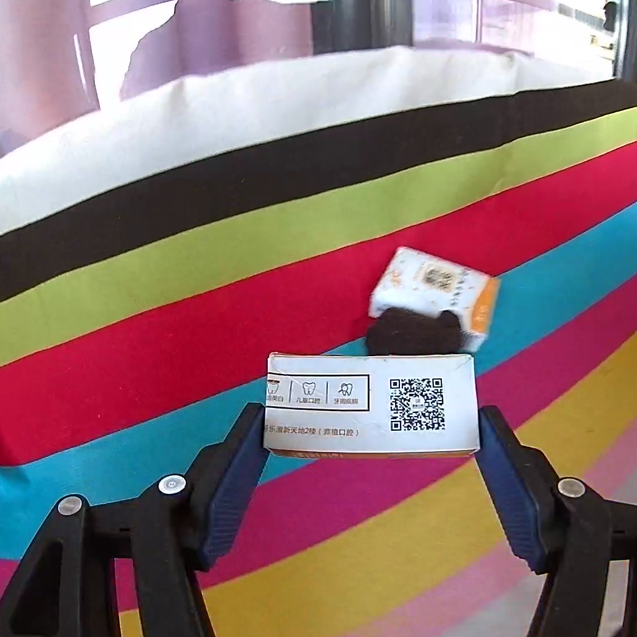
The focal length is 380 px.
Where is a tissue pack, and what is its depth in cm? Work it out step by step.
Position in the image: (434, 287)
Opposite edges: (379, 278), (492, 317)
Span in the image = √((492 - 379)² + (317 - 278)²) = 120 px
Real span ≈ 7.8 cm
Depth = focal length · real span / span in the image = 380 · 7.8 / 120 = 24.7 cm
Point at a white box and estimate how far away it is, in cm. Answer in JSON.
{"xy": [371, 404], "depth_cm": 12.1}
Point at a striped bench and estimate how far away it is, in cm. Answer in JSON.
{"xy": [130, 268], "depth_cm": 21.8}
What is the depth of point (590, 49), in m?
0.449
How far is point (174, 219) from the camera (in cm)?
22.8
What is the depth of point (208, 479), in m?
0.080
